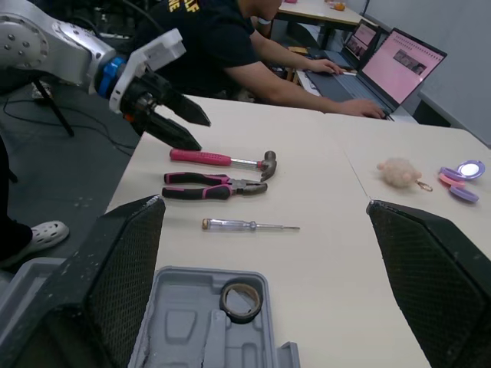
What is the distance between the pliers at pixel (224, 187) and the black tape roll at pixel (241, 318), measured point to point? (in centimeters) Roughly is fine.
About 19 centimeters.

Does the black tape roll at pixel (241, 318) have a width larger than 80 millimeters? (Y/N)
N.

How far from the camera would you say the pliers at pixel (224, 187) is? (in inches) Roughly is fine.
It's roughly 17 inches from the lens.

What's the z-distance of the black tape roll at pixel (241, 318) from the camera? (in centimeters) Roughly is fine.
Roughly 28 centimeters from the viewpoint.

